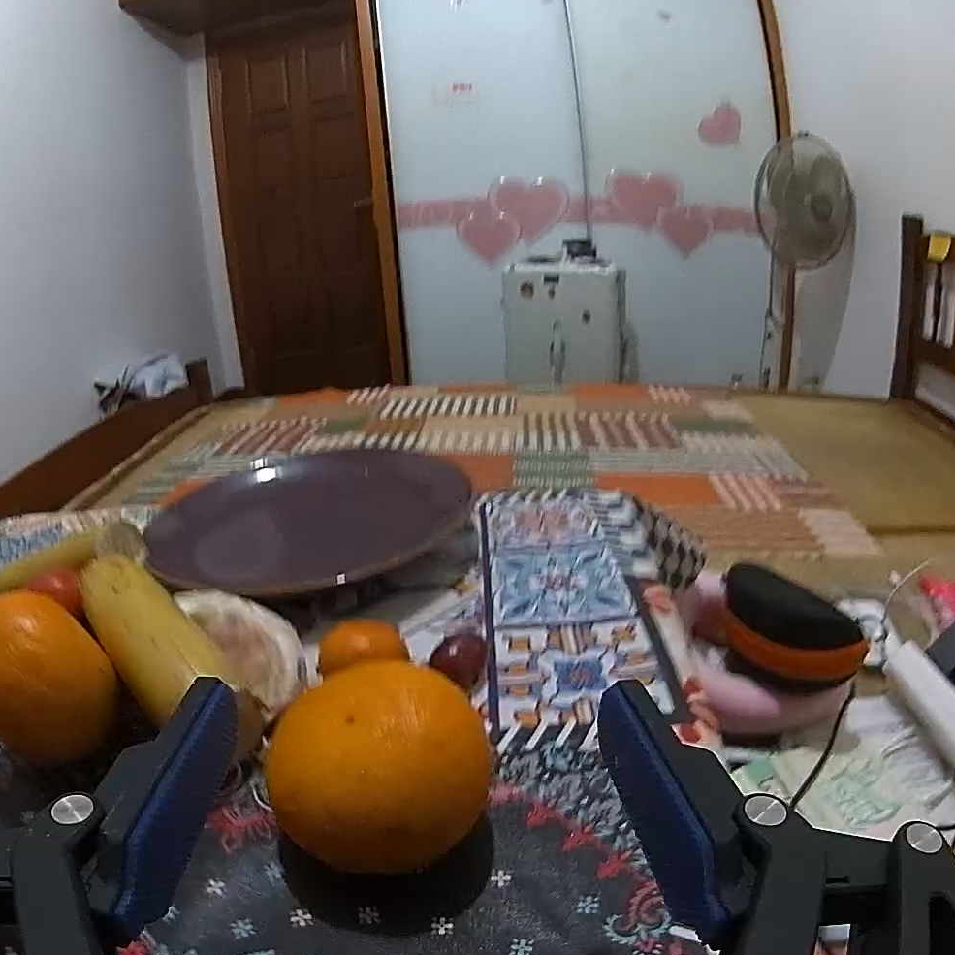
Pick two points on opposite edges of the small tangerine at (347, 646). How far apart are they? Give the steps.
Actual size ≈ 3.1 cm
Edge pixels: (318, 653), (399, 635)
Size in pixels = √((399 - 318)² + (653 - 635)²) = 83 px
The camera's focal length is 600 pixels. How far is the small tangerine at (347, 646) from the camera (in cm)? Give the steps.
Depth = focal length × actual size / size in pixels = 600 × 3.1 / 83 = 22.4 cm
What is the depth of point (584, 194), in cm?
181.3
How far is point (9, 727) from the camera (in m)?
0.163
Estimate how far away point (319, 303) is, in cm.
270.9
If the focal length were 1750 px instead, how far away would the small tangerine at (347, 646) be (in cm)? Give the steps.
Depth = focal length × actual size / size in pixels = 1750 × 3.1 / 83 = 65.4 cm
